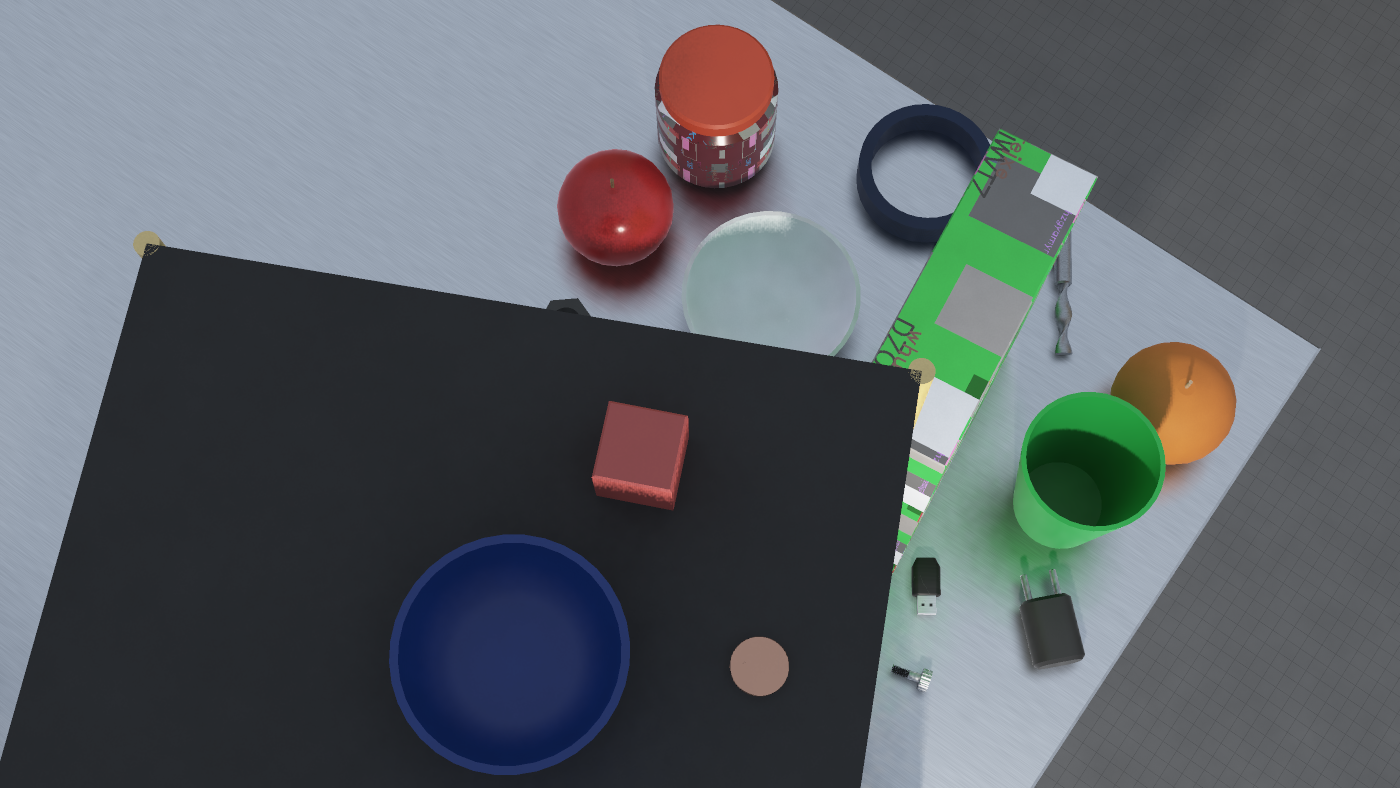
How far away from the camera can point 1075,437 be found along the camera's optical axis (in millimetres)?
1149

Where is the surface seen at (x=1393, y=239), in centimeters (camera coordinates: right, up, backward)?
(76.6, 17.1, -199.1)

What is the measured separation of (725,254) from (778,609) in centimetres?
59.7

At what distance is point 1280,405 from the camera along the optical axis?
1.204 m

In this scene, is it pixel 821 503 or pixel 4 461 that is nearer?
pixel 821 503

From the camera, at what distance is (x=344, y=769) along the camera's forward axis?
2.081ft

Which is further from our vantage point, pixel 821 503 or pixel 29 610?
pixel 29 610

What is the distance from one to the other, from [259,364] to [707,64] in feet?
1.843

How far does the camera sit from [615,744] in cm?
63.6

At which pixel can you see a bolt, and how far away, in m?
[915, 676], 1.143 m

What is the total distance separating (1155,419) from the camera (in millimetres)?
1134

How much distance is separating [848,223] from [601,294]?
17.7 centimetres

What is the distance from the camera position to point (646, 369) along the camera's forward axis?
0.676 metres

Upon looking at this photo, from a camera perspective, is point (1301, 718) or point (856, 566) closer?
point (856, 566)

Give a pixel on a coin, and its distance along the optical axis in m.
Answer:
[759, 666], 0.642 m

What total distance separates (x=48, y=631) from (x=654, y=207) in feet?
1.992

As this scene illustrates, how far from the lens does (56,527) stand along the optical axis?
1.185 m

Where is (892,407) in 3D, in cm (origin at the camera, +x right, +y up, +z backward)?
(7.2, -0.5, -67.1)

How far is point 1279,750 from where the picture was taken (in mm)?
1832
